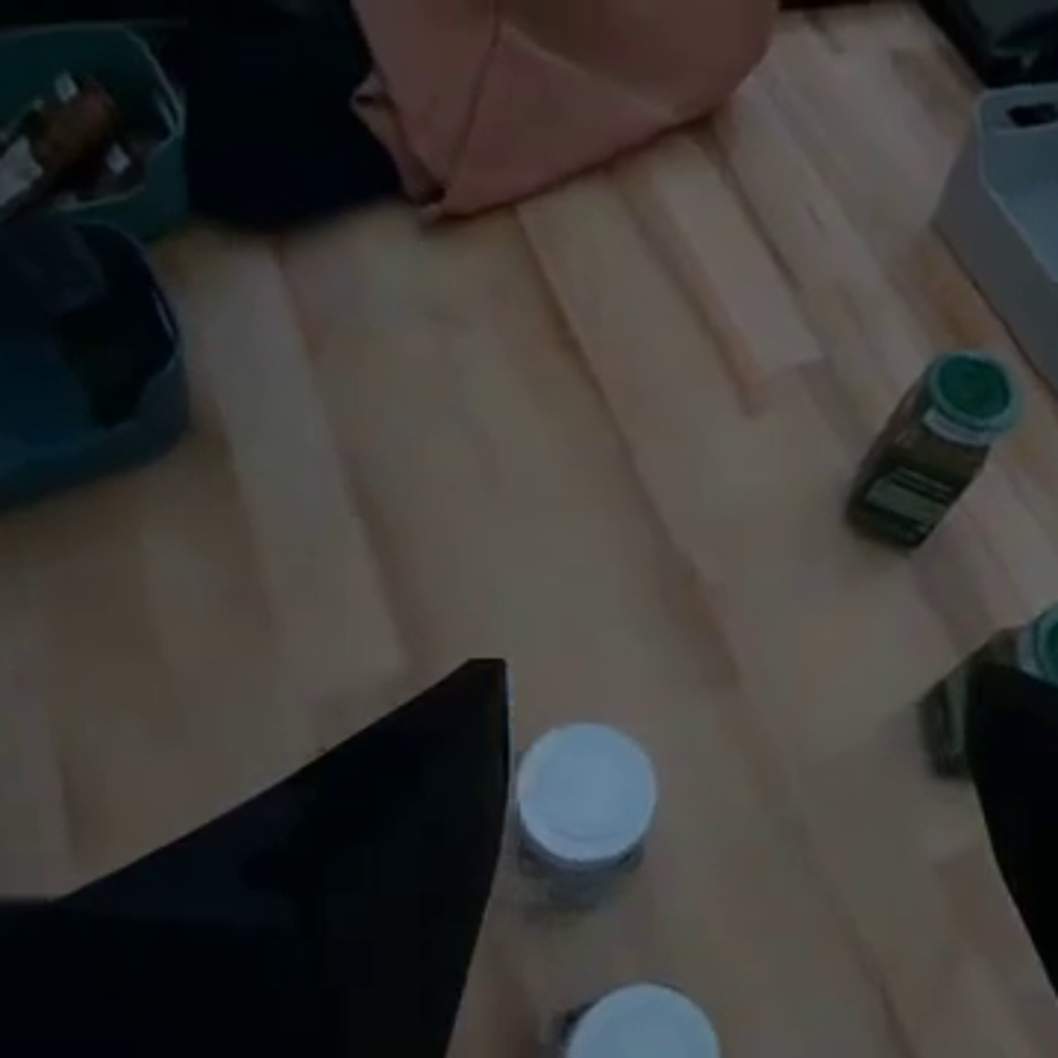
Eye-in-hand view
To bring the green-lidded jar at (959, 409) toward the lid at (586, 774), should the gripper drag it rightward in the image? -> No
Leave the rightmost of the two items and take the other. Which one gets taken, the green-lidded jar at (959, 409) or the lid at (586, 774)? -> The lid
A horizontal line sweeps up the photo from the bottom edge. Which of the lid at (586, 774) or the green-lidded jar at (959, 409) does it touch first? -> The lid
